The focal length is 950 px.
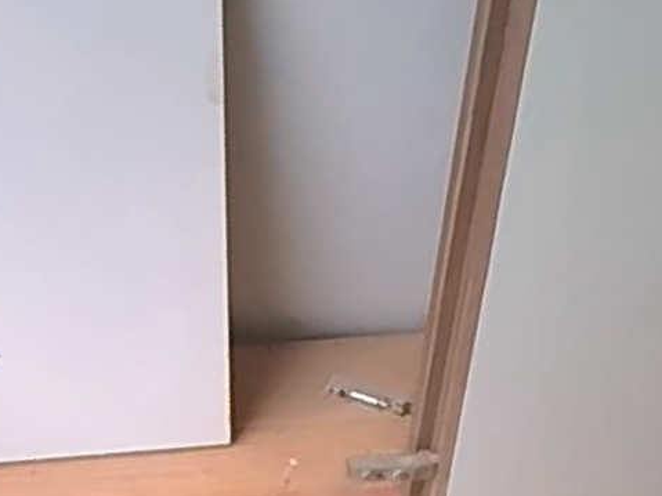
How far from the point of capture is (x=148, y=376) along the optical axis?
0.779m

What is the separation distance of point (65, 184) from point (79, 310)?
10.7cm

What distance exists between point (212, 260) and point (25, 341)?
167 mm

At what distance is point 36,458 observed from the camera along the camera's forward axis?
2.696 feet

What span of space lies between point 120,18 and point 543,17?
275mm

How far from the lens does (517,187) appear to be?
22.65 inches

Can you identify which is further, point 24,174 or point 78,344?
point 78,344

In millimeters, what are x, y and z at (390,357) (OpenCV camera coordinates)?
(58, 110, 957)

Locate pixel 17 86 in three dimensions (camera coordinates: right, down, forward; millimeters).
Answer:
(-218, -112, 649)

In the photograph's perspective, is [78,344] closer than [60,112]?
No

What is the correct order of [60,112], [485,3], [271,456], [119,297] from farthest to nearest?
[271,456]
[119,297]
[60,112]
[485,3]

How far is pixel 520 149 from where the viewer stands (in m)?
0.562

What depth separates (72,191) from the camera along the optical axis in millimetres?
685

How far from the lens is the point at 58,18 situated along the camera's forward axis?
0.632 m

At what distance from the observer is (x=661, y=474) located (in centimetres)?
76.3

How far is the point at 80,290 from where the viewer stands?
72.4 cm

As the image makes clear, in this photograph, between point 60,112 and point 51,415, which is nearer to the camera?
point 60,112

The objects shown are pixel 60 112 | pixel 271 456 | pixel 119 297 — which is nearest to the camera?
pixel 60 112

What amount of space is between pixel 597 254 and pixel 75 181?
0.361 metres

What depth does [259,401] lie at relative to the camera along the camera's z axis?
2.949ft

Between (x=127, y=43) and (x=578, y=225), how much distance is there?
1.034 ft

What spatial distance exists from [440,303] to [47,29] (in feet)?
1.089

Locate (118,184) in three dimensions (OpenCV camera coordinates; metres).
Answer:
(-0.156, -0.046, 0.686)
